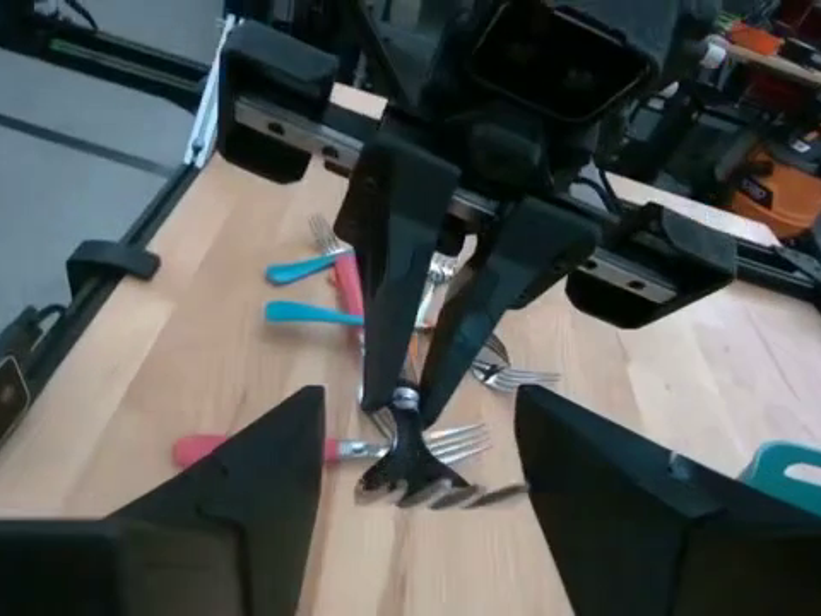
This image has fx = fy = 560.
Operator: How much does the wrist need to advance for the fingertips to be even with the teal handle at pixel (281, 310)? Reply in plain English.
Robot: To be level with the teal handle at pixel (281, 310), the gripper must still advance 28.2 centimetres.
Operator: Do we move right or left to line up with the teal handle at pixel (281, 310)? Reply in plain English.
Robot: Relative to the end effector, the teal handle at pixel (281, 310) falls on the left.
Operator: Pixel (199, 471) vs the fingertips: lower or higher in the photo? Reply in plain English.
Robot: Pixel (199, 471) is lower in the photo.
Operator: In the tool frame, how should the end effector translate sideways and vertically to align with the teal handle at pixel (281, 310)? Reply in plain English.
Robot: To center the teal handle at pixel (281, 310) on the tool axis, the gripper moves 7.4 centimetres left and 8.7 centimetres down.
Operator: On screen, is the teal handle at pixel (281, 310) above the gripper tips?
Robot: Yes.
